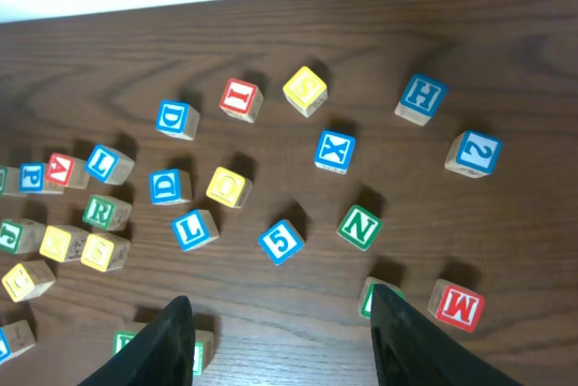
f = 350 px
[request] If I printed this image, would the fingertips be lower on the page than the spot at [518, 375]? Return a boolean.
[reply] false
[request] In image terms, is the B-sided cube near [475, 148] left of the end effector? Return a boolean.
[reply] false
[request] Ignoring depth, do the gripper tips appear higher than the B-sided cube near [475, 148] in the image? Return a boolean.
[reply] false
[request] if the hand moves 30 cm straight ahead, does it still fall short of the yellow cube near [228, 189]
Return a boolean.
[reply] false
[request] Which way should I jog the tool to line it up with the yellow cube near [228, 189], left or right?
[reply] left
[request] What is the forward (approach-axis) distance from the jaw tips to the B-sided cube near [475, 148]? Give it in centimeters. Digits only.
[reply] 20.4
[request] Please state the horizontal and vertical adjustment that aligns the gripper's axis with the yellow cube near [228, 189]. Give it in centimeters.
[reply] left 4.1, down 6.1
